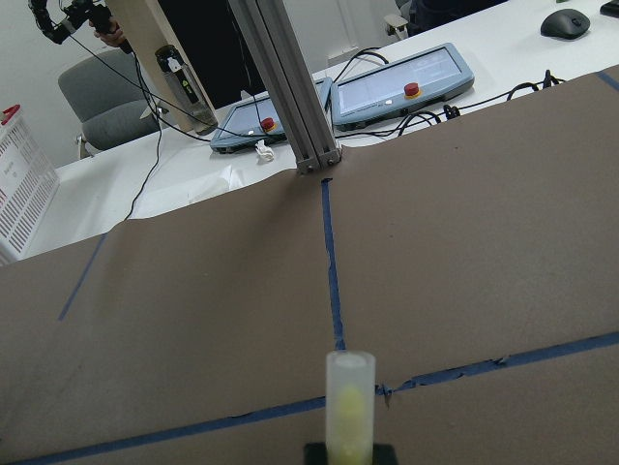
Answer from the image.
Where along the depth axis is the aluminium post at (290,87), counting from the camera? About 58.8 cm.
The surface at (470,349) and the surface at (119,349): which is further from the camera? The surface at (119,349).
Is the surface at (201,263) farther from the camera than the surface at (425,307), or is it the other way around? The surface at (201,263).
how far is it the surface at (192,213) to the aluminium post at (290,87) About 26.1 cm.
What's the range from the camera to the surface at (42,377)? About 54.7 cm.
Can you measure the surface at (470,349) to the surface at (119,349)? About 39.8 cm.
